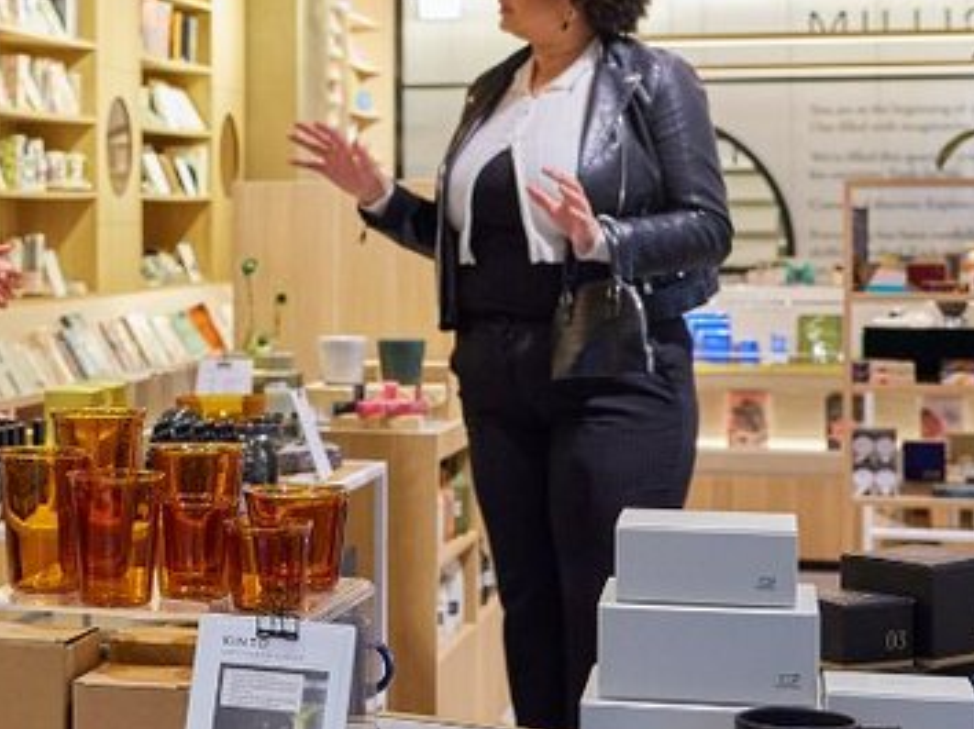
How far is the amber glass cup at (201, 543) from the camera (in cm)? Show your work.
Edge pixels: (197, 497), (197, 603)
True size ~ 10.9 cm
Size in pixels = 603 - 497 = 106 px
Focal length ~ 2510 px
Distance from the camera = focal length * true size / size in pixels = 2510 * 10.9 / 106 = 258.1 cm
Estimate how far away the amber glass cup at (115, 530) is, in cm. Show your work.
Edge pixels: (115, 469), (115, 607)
True size ~ 14.2 cm
Size in pixels = 607 - 469 = 138 px
Distance from the camera = focal length * true size / size in pixels = 2510 * 14.2 / 138 = 258.3 cm
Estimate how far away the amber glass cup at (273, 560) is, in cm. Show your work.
Edge pixels: (268, 520), (268, 615)
True size ~ 9.2 cm
Size in pixels = 615 - 520 = 95 px
Distance from the camera = focal length * true size / size in pixels = 2510 * 9.2 / 95 = 243.1 cm
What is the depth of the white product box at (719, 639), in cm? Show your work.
Edge pixels: (598, 647), (819, 647)
True size ~ 19.6 cm
Size in pixels = 819 - 598 = 221 px
Distance from the camera = focal length * true size / size in pixels = 2510 * 19.6 / 221 = 222.6 cm
